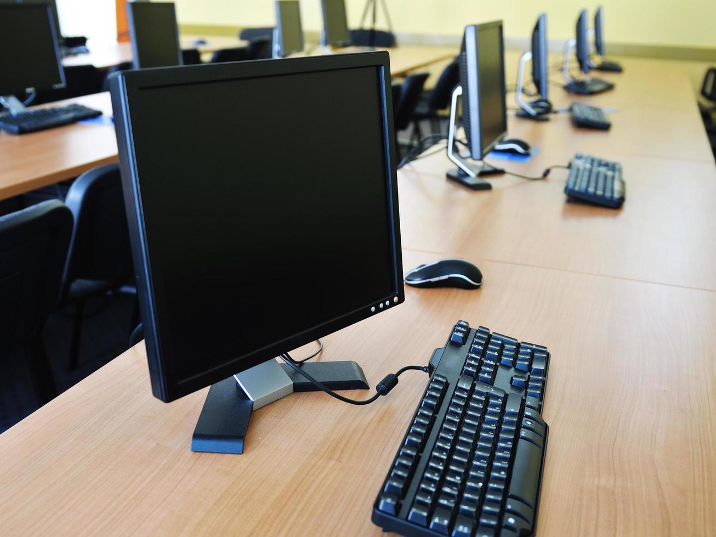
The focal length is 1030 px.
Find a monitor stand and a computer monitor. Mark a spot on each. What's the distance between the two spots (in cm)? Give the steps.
Monitor stand: pixel (260, 394), depth ~ 117.9 cm
Computer monitor: pixel (256, 214), depth ~ 109.9 cm
Gap across the image ~ 20.1 cm
Depth gap = 117.9 - 109.9 = 8.0 cm
Total distance = sqrt(gap across the image**2 + depth gap**2) = sqrt(20.1**2 + 8.0**2) = 21.6 cm
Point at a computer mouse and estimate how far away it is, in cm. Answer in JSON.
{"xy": [445, 275], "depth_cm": 150.5}
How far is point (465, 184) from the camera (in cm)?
211.6
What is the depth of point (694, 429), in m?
1.17
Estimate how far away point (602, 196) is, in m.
1.96
